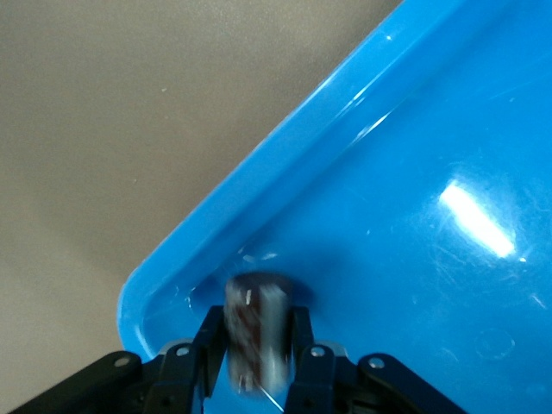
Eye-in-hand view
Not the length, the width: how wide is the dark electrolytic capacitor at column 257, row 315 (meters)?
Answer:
0.023 m
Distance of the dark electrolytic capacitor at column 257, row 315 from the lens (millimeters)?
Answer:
131 mm
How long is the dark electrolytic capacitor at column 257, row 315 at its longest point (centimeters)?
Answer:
4.9 cm
